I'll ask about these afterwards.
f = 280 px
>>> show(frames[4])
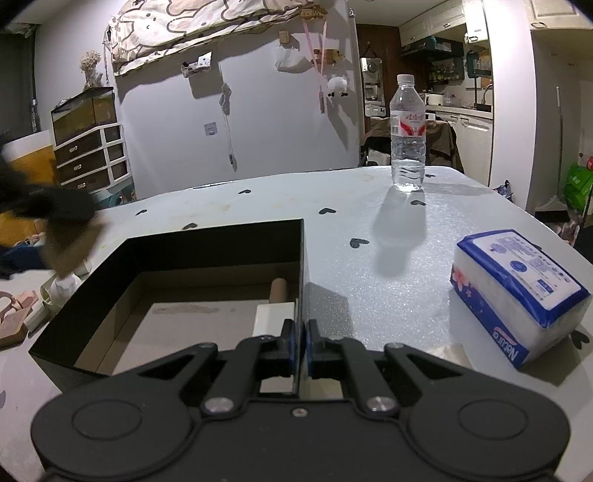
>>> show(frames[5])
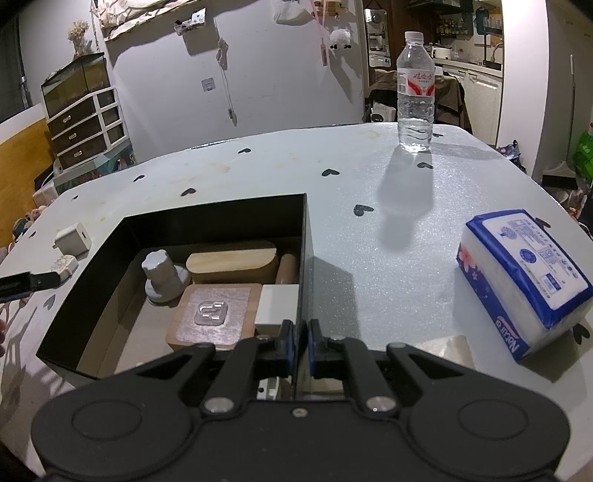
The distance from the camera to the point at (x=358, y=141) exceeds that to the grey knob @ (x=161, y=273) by 26.5 centimeters.
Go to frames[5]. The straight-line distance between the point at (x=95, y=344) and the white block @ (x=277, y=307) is 17.2 centimeters.
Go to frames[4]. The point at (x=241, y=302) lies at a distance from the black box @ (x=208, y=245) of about 6.5 centimeters.
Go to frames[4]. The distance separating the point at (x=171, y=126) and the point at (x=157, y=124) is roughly 8.3 centimeters.
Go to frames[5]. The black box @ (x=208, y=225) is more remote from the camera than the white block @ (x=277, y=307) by 5.3 centimeters.
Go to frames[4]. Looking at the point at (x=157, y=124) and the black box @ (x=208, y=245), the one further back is the point at (x=157, y=124).
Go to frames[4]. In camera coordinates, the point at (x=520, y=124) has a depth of 110.7 centimeters.
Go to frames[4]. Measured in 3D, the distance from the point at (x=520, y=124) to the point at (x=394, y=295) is 169.5 centimeters.
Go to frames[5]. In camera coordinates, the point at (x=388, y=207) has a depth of 32.0 centimeters.
